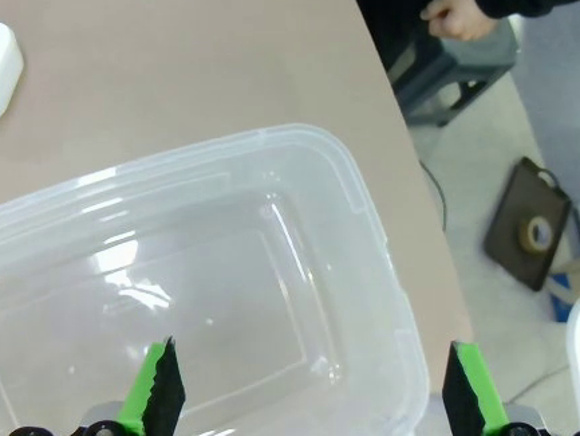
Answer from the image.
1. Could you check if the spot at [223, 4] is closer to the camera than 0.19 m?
no
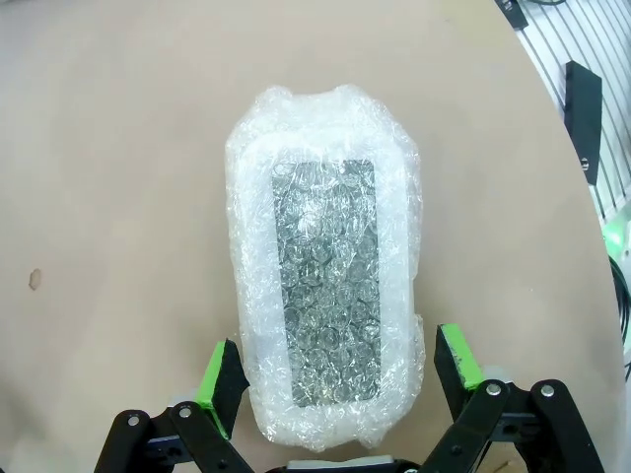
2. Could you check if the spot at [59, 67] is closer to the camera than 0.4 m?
yes
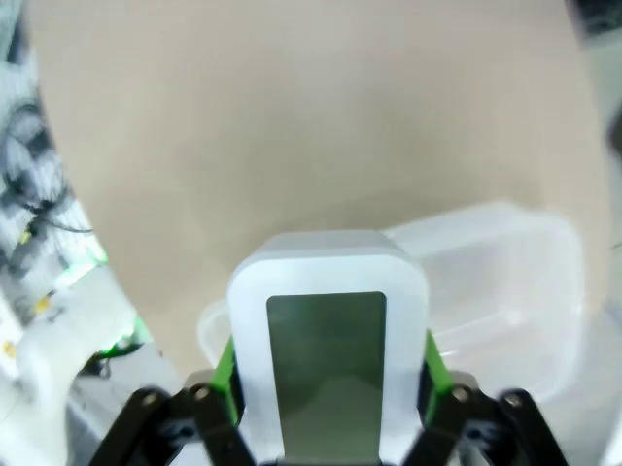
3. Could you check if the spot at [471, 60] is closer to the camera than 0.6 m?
yes
